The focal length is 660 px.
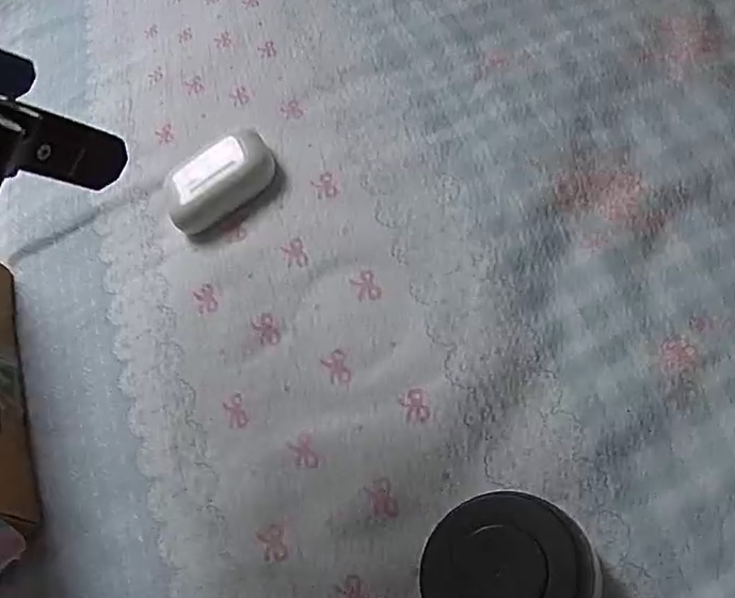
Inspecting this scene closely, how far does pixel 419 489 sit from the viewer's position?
23.6 centimetres

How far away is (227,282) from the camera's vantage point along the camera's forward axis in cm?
30.8

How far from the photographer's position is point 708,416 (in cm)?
21.2

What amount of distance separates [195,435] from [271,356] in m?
0.048

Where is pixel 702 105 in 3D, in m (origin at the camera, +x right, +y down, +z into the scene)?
(0.152, -0.099, 0.275)

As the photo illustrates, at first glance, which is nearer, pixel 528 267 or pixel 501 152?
pixel 528 267

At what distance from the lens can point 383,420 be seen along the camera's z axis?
0.254 meters

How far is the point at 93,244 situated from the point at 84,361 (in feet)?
0.235

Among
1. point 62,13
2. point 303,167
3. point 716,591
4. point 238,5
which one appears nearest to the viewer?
point 716,591

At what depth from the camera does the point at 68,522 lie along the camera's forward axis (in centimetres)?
28.0

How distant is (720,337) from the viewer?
0.225 m

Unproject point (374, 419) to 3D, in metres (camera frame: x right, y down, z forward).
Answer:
(0.003, 0.047, 0.255)

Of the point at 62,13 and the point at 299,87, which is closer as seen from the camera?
the point at 299,87

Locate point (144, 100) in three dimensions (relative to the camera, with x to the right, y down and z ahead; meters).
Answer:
(-0.145, -0.129, 0.390)

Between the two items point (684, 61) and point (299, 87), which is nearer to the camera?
point (684, 61)

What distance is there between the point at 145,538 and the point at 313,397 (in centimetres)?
9.8

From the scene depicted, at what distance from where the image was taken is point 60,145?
18.2 cm

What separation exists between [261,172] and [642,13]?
0.216 m

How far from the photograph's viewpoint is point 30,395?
1.058ft

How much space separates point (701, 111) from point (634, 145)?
4.0cm

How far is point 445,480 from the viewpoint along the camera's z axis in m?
0.236

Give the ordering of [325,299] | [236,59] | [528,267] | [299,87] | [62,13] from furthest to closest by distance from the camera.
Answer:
[62,13] > [236,59] > [299,87] > [325,299] > [528,267]

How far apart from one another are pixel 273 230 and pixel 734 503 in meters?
0.233
